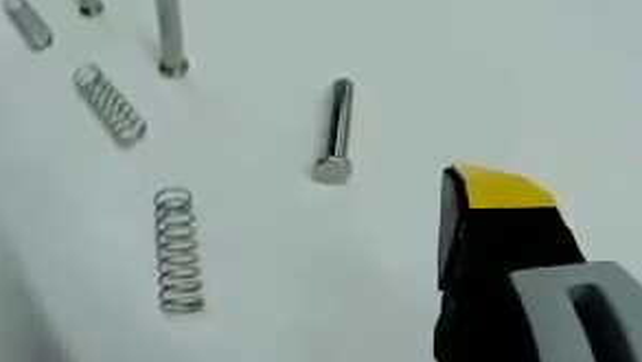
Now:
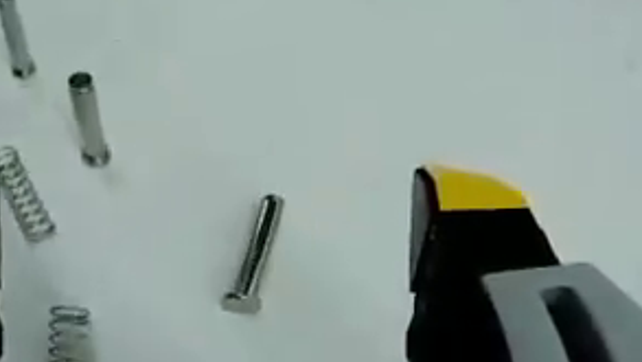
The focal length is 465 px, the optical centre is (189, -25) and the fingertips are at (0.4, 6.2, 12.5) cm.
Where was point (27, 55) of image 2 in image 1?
out of view
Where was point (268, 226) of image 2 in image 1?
[342, 105]
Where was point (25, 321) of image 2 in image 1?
[124, 214]
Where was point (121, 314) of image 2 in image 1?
[221, 195]
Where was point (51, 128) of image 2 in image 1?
[125, 52]
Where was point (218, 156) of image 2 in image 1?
[284, 60]
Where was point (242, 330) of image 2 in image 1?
[335, 195]
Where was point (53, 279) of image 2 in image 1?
[150, 173]
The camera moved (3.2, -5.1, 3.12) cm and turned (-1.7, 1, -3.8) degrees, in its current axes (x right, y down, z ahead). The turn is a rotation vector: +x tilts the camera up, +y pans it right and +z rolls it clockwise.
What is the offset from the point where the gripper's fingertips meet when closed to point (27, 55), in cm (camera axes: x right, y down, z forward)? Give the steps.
Same point in image 1: out of view, so can't triangulate
Depth ≈ 27.1 cm
Right of the camera ≈ -9.9 cm
Down from the camera ≈ 4.9 cm
Offset = (right, down, depth) - fingertips = (-9.9, 4.9, 27.1) - (0.4, 6.2, 12.5) = (-10.3, -1.3, 14.6) cm
Between the fingers? no
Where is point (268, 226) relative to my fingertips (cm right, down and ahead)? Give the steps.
Same point in image 1: (342, 105)
Lens distortion: too large to triangulate
Depth ≈ 18.6 cm
Right of the camera ≈ 3.6 cm
Down from the camera ≈ 11.3 cm
Offset = (right, down, depth) - fingertips = (3.6, 11.3, 18.6) - (0.4, 6.2, 12.5) = (3.2, 5.1, 6.1) cm
Between the fingers? no
